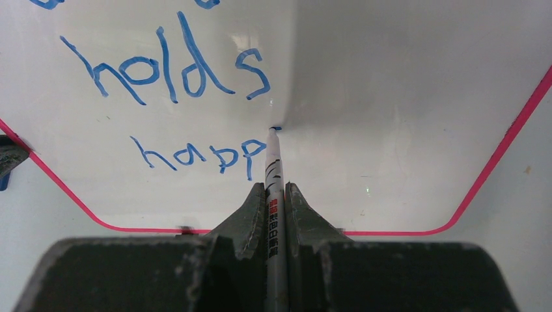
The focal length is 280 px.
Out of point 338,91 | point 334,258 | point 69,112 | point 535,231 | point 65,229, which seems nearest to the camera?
point 334,258

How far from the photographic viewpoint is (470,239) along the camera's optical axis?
11.19 inches

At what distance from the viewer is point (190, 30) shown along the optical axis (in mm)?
143

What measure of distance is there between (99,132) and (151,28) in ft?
0.312

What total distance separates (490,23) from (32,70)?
0.251m

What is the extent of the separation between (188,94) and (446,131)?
0.541 feet

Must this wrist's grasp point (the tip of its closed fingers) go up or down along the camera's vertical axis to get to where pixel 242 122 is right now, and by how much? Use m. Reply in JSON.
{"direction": "up", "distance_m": 0.040}

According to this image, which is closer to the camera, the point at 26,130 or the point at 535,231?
the point at 26,130

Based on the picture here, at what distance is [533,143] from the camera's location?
0.280 meters

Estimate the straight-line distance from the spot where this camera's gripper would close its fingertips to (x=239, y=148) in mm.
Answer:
63

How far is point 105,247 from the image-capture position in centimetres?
3.4

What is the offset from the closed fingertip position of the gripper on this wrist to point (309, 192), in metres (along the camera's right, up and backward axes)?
(0.026, -0.012, -0.082)

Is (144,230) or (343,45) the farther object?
(144,230)

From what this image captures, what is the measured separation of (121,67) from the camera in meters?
0.160

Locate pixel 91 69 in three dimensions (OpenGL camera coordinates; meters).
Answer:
(-0.110, 0.051, -0.163)

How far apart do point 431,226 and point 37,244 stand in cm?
43.5

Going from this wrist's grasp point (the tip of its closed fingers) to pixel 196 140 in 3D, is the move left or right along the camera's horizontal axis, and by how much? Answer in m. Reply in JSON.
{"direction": "left", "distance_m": 0.057}

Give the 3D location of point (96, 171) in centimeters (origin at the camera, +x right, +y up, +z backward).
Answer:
(-15.1, -1.2, -23.0)

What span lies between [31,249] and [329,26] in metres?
0.411

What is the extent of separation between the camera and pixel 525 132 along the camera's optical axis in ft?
0.923

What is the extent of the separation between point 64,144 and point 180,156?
0.089m

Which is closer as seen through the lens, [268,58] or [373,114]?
[268,58]

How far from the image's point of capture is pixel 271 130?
0.186 metres

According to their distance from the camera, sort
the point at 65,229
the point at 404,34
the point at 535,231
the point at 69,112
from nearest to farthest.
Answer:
the point at 404,34 < the point at 69,112 < the point at 535,231 < the point at 65,229

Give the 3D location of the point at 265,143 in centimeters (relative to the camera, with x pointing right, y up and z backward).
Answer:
(-0.9, 1.0, -19.7)

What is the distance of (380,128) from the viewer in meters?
0.180

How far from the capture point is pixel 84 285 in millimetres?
31
